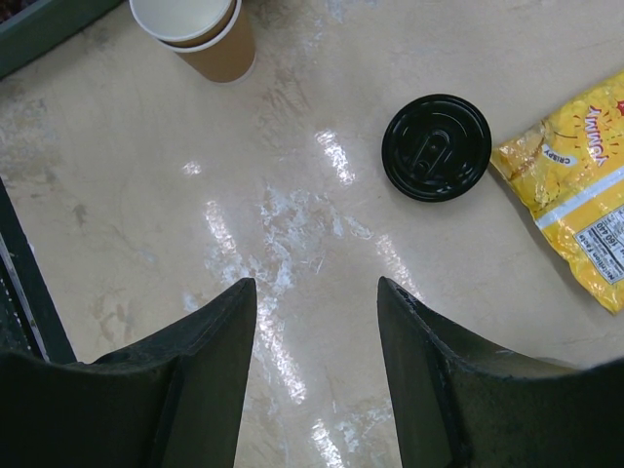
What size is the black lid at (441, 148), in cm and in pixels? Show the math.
Physical span ~ 8.9 cm
Edge pixels: (382, 148), (490, 148)
Span in the image = 490 - 382 = 108 px
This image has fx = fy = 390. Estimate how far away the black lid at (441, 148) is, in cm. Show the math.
Depth = focal length * physical span / span in the image = 390 * 8.9 / 108 = 32.1 cm
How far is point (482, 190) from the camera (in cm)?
36.3
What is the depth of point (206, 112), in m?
0.406
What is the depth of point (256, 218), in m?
0.390
